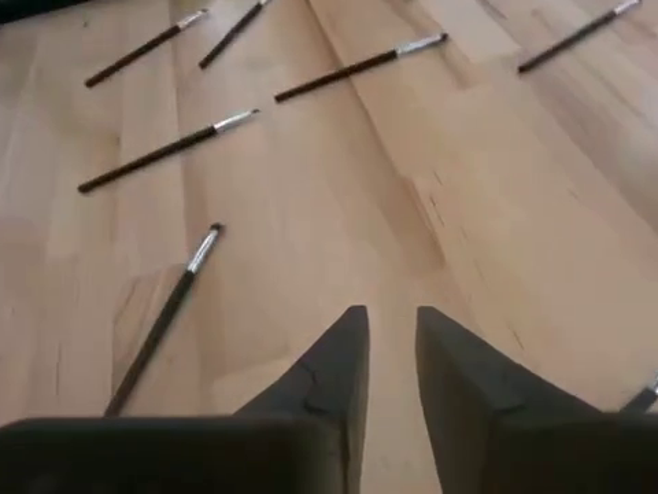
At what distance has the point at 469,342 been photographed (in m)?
0.083

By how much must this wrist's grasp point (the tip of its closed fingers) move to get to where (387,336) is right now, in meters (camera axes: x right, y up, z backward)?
(0.013, -0.025, -0.114)

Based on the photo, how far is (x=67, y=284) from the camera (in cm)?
27.6

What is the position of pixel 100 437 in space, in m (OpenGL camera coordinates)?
(-0.018, -0.015, -0.036)

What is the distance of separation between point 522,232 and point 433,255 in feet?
0.171

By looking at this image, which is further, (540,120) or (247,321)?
(540,120)

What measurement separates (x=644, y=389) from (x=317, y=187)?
0.205m

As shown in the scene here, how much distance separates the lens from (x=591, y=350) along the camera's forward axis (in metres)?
0.201

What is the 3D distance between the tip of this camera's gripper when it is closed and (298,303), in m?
0.138

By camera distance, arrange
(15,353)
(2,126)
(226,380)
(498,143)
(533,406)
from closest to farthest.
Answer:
(533,406) → (226,380) → (15,353) → (498,143) → (2,126)

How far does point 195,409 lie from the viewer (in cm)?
21.7

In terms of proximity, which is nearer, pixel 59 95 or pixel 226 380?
pixel 226 380

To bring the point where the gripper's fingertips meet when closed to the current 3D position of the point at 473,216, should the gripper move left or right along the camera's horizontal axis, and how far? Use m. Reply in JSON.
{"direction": "right", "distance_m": 0.068}

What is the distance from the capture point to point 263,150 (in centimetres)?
31.9

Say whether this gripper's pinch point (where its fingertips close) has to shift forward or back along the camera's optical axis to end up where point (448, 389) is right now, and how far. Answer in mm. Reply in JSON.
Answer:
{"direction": "back", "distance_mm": 29}

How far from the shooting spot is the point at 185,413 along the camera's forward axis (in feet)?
0.713

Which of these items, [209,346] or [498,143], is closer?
[209,346]

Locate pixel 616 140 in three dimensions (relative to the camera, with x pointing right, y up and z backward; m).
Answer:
(0.182, 0.067, -0.271)

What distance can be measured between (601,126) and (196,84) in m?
0.311

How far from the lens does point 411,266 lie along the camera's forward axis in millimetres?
243

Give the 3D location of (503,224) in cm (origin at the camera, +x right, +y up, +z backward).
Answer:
(10.0, 1.3, -24.9)

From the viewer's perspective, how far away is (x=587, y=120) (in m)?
0.286

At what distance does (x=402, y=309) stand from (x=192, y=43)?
0.337m

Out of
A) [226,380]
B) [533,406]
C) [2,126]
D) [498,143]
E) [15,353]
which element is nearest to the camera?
[533,406]

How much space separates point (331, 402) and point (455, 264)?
0.191 m

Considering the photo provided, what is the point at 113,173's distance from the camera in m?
0.325

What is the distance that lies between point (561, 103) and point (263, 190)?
0.212 m
